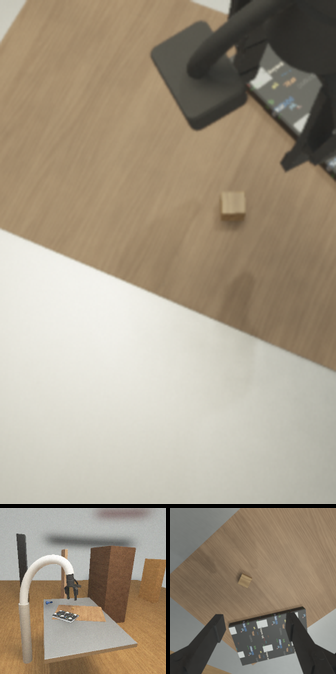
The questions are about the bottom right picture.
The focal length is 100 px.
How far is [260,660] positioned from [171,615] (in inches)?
9.10

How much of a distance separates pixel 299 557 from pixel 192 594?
227 millimetres

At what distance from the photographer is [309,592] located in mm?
208

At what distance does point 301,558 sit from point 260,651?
23.2cm

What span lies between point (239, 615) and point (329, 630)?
0.785ft

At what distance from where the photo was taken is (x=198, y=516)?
0.561 ft

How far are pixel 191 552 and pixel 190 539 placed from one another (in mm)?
21

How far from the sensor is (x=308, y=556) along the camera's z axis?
0.19 metres

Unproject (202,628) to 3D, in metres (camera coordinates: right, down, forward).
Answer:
(-0.116, 0.085, 0.233)

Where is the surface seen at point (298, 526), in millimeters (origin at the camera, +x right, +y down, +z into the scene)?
(84, -118, 172)

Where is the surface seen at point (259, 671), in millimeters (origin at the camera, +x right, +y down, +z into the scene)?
(20, 230, 276)

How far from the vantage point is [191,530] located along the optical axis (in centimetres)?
17.7

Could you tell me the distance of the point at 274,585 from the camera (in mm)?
203

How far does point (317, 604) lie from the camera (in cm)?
21.6

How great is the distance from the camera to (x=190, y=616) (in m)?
0.22

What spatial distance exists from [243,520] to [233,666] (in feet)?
1.13

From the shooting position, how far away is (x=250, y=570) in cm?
19.4

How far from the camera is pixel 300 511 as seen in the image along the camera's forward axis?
16.5 cm
